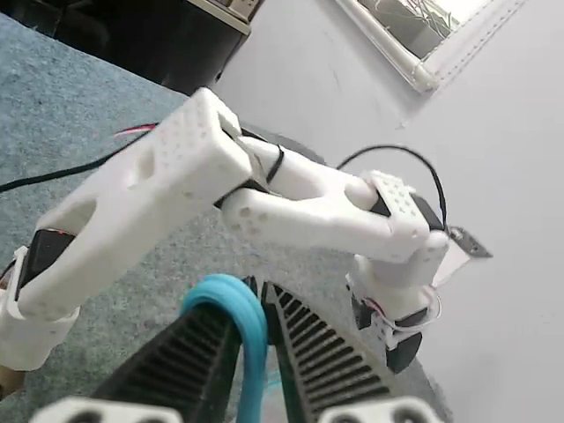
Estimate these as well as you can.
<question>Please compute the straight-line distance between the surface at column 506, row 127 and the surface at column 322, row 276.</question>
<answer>About 13.1 inches, straight-line.</answer>
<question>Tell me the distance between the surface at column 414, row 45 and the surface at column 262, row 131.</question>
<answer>It's about 21.3 inches.</answer>
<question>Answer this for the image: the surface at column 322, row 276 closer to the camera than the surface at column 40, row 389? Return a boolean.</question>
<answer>False</answer>
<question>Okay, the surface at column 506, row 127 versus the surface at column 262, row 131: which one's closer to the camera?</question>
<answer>The surface at column 506, row 127 is nearer the lens.</answer>
